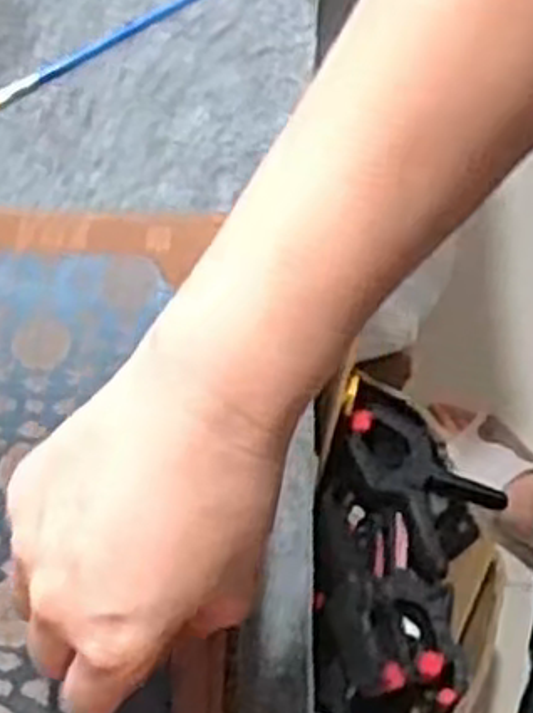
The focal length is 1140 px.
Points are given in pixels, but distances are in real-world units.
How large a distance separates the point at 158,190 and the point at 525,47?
373 millimetres

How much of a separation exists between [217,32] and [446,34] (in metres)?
0.397

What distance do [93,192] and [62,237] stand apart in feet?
0.599

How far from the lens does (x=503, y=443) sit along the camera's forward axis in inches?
53.52

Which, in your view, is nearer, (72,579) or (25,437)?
(72,579)

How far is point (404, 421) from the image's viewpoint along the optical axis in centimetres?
111.6

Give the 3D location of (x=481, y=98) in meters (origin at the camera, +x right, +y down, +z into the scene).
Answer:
(0.060, -0.072, 0.316)

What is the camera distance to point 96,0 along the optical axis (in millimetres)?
698

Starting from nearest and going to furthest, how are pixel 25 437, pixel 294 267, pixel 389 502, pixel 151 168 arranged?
pixel 294 267, pixel 25 437, pixel 151 168, pixel 389 502

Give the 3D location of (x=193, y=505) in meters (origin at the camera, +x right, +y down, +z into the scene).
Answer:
(-0.022, 0.045, 0.350)

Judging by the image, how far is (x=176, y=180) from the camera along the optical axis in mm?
660

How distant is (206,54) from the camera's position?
26.84 inches

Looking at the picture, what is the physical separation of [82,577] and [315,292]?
0.115m

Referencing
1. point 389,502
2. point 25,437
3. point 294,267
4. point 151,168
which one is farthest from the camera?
point 389,502

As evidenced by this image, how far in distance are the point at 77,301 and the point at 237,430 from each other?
0.160m

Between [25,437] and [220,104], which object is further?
[220,104]

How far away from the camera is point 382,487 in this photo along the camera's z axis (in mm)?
1080

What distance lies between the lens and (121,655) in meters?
0.359

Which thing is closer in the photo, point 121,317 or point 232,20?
point 121,317

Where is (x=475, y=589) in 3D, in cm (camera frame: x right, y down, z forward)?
(18.5, 20.6, 103.1)

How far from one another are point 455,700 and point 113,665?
2.450 feet

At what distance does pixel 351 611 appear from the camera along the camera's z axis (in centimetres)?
98.6

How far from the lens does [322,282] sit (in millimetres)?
331
